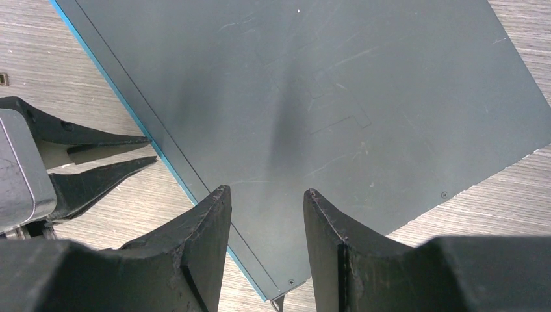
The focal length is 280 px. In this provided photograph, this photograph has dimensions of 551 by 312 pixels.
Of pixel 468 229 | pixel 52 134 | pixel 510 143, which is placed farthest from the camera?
pixel 468 229

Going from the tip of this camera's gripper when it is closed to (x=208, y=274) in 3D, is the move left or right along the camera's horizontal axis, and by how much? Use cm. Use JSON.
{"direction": "left", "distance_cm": 1.9}

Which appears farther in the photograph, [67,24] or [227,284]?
[227,284]

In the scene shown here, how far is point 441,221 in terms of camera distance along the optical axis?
280 millimetres

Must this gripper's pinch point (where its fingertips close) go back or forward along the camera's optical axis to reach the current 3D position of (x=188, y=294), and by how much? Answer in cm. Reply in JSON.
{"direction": "back", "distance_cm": 7.5}

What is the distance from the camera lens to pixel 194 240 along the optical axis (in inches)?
3.14

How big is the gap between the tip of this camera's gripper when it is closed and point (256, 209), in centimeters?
10.8

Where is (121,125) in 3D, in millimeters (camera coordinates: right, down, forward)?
(-161, -36, 299)

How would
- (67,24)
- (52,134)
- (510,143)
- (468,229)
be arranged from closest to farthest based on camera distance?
(52,134) < (510,143) < (67,24) < (468,229)

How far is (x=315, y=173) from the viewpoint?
9.57 inches

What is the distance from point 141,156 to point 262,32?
0.556 ft

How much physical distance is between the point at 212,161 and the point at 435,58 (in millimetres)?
202

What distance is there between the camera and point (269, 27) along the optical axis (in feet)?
0.752

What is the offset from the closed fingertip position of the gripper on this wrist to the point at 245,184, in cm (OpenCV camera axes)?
(-2.1, 0.4, 10.2)

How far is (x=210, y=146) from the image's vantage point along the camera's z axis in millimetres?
249

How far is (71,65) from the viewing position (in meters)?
0.294

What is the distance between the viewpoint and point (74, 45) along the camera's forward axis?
29.1 centimetres

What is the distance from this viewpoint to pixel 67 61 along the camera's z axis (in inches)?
11.58

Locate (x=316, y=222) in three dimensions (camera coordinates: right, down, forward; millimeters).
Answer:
(16, 23, 101)

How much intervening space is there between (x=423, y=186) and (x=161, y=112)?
0.235 metres

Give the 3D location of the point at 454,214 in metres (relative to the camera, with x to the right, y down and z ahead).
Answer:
(0.182, 0.055, 0.278)

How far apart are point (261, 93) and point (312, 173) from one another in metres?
0.081

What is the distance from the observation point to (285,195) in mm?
249

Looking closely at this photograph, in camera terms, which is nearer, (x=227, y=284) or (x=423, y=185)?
(x=423, y=185)

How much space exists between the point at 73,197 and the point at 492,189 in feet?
1.141

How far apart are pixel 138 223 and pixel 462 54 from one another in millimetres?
350
